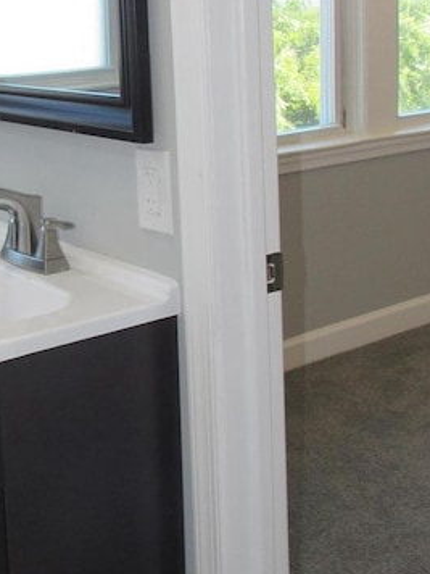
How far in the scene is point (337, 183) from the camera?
3624mm

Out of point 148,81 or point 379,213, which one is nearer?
point 148,81

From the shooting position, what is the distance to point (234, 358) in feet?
4.89

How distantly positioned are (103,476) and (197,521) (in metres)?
0.17

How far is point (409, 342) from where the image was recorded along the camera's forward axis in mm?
3908

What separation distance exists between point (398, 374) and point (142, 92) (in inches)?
92.5

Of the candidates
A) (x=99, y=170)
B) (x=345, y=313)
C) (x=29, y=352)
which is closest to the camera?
(x=29, y=352)

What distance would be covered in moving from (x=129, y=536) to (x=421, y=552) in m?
1.20

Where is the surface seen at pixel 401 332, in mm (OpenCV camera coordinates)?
(727, 170, 4002)

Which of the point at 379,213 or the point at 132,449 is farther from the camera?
the point at 379,213

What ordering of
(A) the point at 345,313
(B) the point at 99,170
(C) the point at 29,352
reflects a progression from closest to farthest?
(C) the point at 29,352, (B) the point at 99,170, (A) the point at 345,313

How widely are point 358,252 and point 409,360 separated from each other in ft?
1.41

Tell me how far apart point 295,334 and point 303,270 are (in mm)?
235

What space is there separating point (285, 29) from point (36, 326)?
2.37 metres

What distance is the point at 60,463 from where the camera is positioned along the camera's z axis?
1.45m

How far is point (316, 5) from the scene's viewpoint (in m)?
3.56

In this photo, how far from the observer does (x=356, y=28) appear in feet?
11.8

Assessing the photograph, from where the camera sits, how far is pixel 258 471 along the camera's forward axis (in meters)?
1.56

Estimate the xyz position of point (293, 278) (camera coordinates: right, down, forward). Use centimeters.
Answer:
(28, -4, 360)

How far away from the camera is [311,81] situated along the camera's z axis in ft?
11.8

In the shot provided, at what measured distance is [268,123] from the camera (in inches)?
56.6

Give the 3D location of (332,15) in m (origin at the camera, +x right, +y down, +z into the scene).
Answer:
(0.44, -1.00, 3.59)

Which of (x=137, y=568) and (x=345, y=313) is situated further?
(x=345, y=313)
